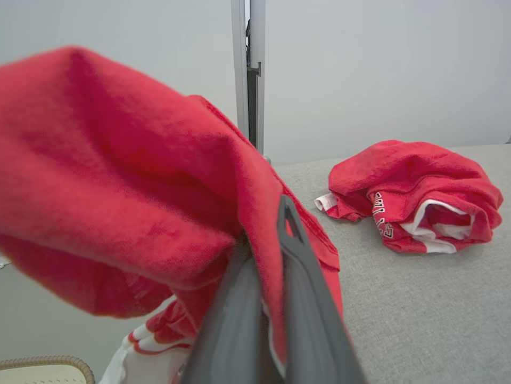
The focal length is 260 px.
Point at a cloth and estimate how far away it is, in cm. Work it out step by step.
Pixel: (411, 184)
Opposite edges: (389, 247), (442, 147)
Size in pixels = √((442 - 389)² + (247 - 147)²) = 113 px
True size ≈ 11.5 cm
Distance from the camera = focal length · true size / size in pixels = 260 · 11.5 / 113 = 26.5 cm
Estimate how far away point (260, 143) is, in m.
0.77
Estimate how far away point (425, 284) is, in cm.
24.1
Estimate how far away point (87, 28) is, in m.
0.52
